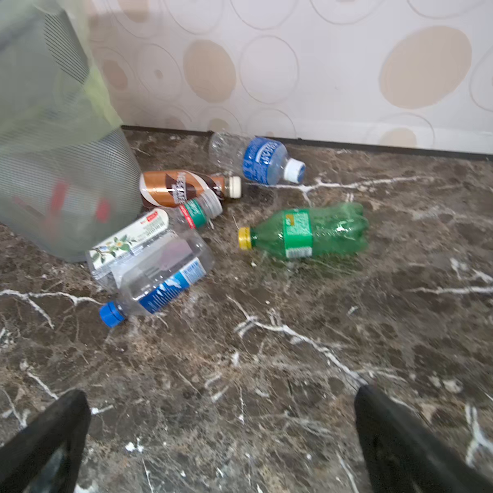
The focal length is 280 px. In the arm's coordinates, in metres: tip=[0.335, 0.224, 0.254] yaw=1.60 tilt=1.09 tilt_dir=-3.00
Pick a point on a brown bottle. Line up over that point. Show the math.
Brown bottle: pixel (171, 187)
Going straight down, the gripper lands at: (271, 434)
Offset right in the image ≈ -0.116 m
Offset up in the image ≈ 0.306 m
Image right, in the arm's axes = (cos(yaw), sin(yaw)) = (cos(1.60), sin(1.60)) = (-0.029, 1.000)
Image up, in the arm's axes = (-sin(yaw), cos(yaw)) = (-1.000, -0.029)
Move = offset right × image right + offset up × image up = -0.116 × (-0.029, 1.000) + 0.306 × (-1.000, -0.029) = (-0.303, -0.125) m
New position = tip + move = (0.335, 0.224) + (-0.303, -0.125) = (0.032, 0.099) m
Distance to move = √((-0.303)² + (-0.125)²) = 0.328 m
Already lined up (within 0.02 m)? 0.328 ≥ 0.02, so no
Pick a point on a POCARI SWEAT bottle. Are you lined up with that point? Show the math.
POCARI SWEAT bottle: pixel (259, 158)
Going straight down, the gripper lands at: (271, 434)
Offset right in the image ≈ 0.025 m (measured parallel to the ground, though from here the point appears left of the landing spot)
Offset up in the image ≈ 0.327 m
Image right, in the arm's axes = (cos(yaw), sin(yaw)) = (cos(1.60), sin(1.60)) = (-0.029, 1.000)
Image up, in the arm's axes = (-sin(yaw), cos(yaw)) = (-1.000, -0.029)
Move = offset right × image right + offset up × image up = 0.025 × (-0.029, 1.000) + 0.327 × (-1.000, -0.029) = (-0.328, 0.016) m
New position = tip + move = (0.335, 0.224) + (-0.328, 0.016) = (0.007, 0.240) m
Distance to move = √((-0.328)² + 0.016²) = 0.328 m
Lined up (within 0.02 m)? 0.328 ≥ 0.02, so no
